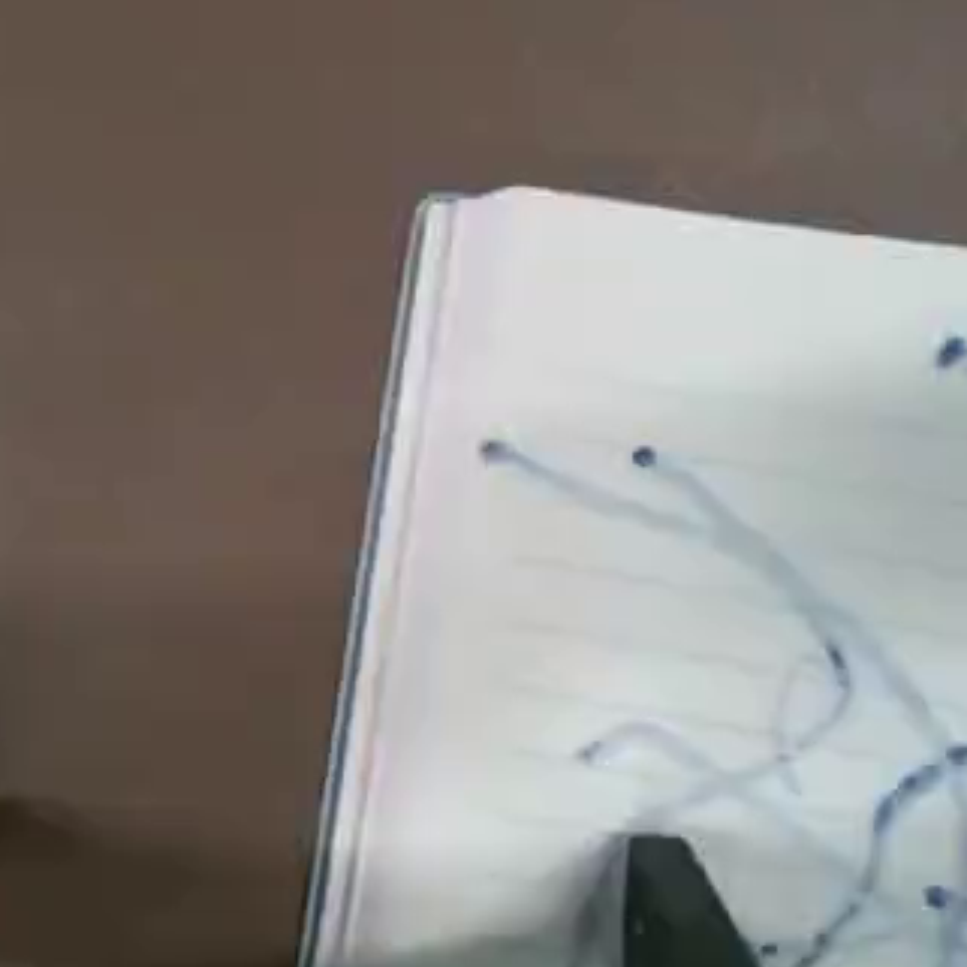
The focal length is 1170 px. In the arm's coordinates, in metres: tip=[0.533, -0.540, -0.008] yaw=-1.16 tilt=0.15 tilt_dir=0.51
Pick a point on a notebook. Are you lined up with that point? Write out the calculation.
Notebook: at (869, 564)
Going straight down, the gripper lands at: (287, 847)
Error right in the image ≈ 0.073 m
Error up in the image ≈ 0.039 m
Image right, in the arm's axes = (cos(yaw), sin(yaw)) = (cos(-1.16), sin(-1.16)) = (0.399, -0.917)
Image up, in the arm's axes = (-sin(yaw), cos(yaw)) = (0.917, 0.399)
Move = error right × image right + error up × image up = 0.073 × (0.399, -0.917) + 0.039 × (0.917, 0.399) = (0.065, -0.051) m
Target = tip + move = (0.533, -0.540) + (0.065, -0.051) = (0.598, -0.591) m
Length of the move = √(0.065² + (-0.051)²) = 0.083 m
Lined up (within 0.02 m)? 0.083 ≥ 0.02, so no
